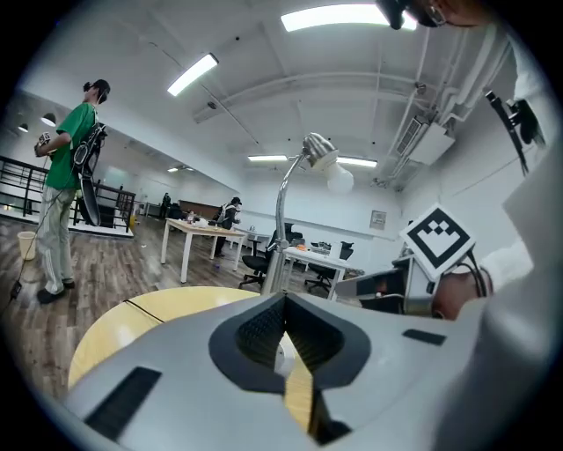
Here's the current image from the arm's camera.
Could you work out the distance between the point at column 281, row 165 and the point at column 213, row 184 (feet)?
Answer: 10 ft
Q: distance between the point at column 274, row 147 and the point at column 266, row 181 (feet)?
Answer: 5 ft
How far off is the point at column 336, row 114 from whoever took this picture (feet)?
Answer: 7 ft
